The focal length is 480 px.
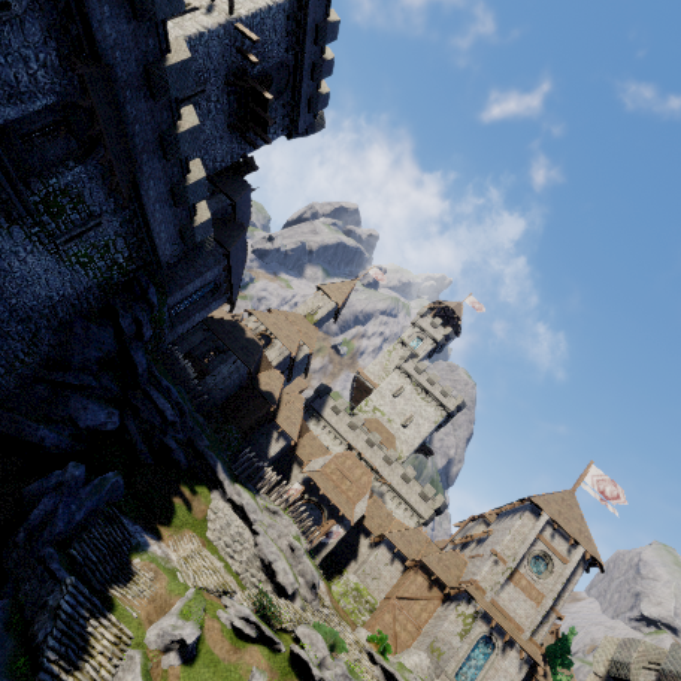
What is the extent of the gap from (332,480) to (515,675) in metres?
19.3

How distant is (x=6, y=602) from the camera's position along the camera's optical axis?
1815cm

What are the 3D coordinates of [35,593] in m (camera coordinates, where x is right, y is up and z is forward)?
(-12.24, -10.14, 18.97)

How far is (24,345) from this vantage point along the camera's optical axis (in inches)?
908

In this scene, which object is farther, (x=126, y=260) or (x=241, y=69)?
(x=241, y=69)

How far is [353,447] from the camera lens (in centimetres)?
5979

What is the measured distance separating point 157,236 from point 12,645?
18191 mm

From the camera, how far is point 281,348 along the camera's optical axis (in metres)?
48.3

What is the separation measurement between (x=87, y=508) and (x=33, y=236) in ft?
42.6

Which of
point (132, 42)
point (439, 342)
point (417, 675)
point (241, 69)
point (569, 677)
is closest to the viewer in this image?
point (132, 42)

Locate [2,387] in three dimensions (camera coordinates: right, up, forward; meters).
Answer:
(-16.73, -2.33, 23.35)

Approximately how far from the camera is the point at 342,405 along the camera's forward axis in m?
61.7

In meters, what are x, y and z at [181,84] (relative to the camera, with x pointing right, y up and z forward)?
(-6.35, 10.20, 18.92)

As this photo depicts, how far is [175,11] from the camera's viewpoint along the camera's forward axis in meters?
16.7

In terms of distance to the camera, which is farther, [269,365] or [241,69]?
[269,365]

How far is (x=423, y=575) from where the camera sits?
1483 inches

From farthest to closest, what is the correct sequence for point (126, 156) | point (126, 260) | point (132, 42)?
point (126, 260) > point (126, 156) > point (132, 42)

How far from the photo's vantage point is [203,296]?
1326 inches

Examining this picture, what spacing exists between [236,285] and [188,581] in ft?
65.0

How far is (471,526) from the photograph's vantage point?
1914 inches

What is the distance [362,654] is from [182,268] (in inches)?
1111

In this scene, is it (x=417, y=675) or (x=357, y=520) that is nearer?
(x=417, y=675)

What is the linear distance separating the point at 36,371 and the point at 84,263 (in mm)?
6592
